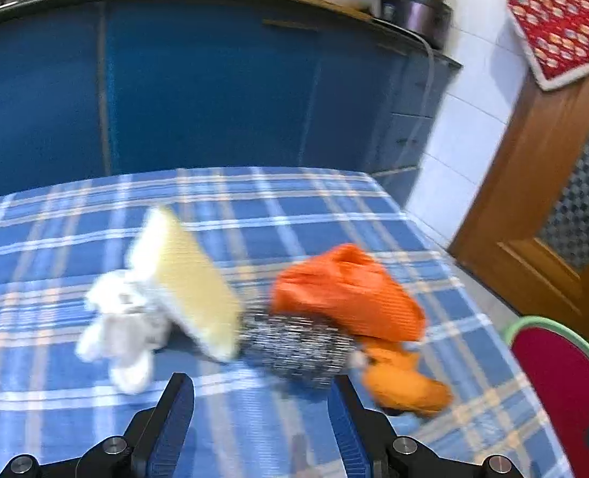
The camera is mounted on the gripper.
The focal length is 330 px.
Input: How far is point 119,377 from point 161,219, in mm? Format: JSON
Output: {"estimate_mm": 86}
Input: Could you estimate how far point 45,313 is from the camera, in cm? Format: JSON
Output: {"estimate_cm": 18.1}
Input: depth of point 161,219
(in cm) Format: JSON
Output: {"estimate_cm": 16.7}
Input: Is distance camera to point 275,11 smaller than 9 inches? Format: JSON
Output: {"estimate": false}
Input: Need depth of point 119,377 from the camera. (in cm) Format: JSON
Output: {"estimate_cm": 14.0}
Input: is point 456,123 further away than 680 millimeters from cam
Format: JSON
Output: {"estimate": true}
